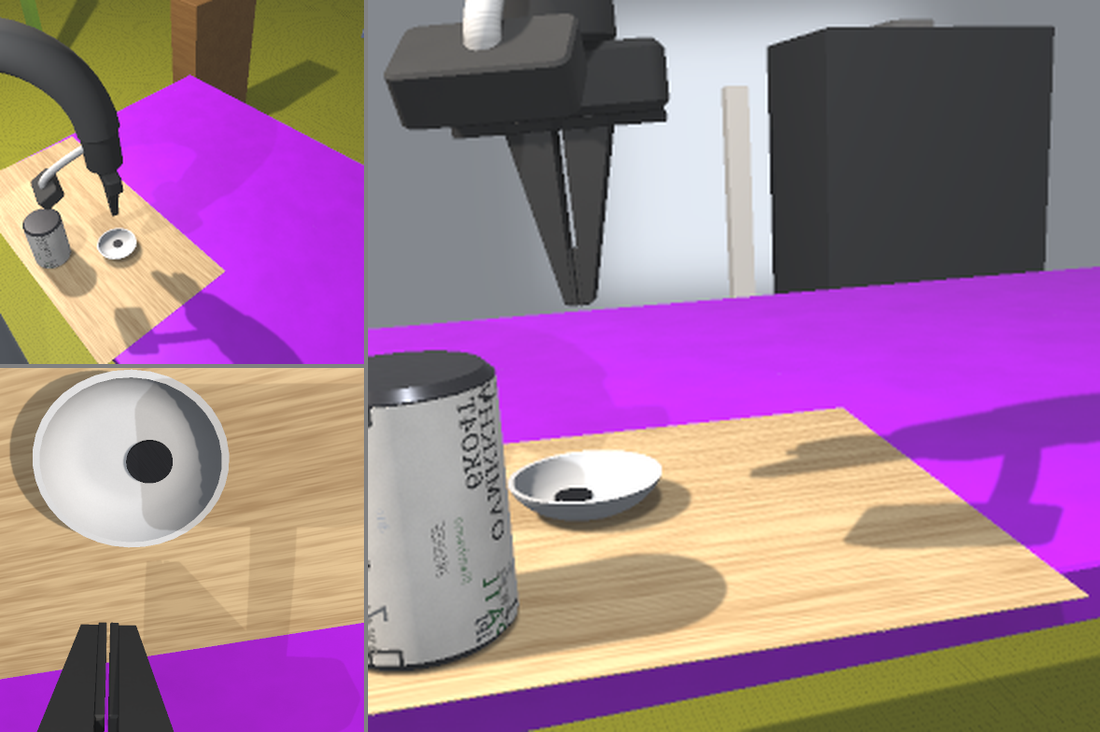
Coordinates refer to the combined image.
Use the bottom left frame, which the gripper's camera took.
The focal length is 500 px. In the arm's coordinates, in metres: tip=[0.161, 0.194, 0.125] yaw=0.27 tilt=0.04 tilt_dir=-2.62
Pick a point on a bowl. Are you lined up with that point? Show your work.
Bowl: at (102, 444)
Where the gripper would land: (122, 464)
Error right in the image: about -0.009 m
Error up in the image: about 0.009 m
Image right, in the arm's axes = (cos(yaw), sin(yaw)) = (cos(0.27), sin(0.27)) = (0.964, 0.267)
Image up, in the arm's axes = (-sin(yaw), cos(yaw)) = (-0.267, 0.964)
Move = error right * image right + error up * image up = -0.009 * (0.964, 0.267) + 0.009 * (-0.267, 0.964) = (-0.011, 0.006) m
New position = tip + move = (0.161, 0.194) + (-0.011, 0.006) = (0.150, 0.200) m
Length of the move = sqrt((-0.011)^2 + 0.006^2) = 0.013 m
Lined up (within 0.02 m)? 0.013 < 0.02, so yes
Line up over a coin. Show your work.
Coin: at (149, 461)
Where the gripper would land: (122, 464)
Error right in the image: about 0.012 m
Error up in the image: about 0.003 m
Image right, in the arm's axes = (cos(yaw), sin(yaw)) = (cos(0.27), sin(0.27)) = (0.964, 0.267)
Image up, in the arm's axes = (-sin(yaw), cos(yaw)) = (-0.267, 0.964)
Move = error right * image right + error up * image up = 0.012 * (0.964, 0.267) + 0.003 * (-0.267, 0.964) = (0.011, 0.006) m
New position = tip + move = (0.161, 0.194) + (0.011, 0.006) = (0.172, 0.200) m
Length of the move = sqrt(0.011^2 + 0.006^2) = 0.013 m
Lined up before the move (within 0.02 m)? 0.013 < 0.02, so yes
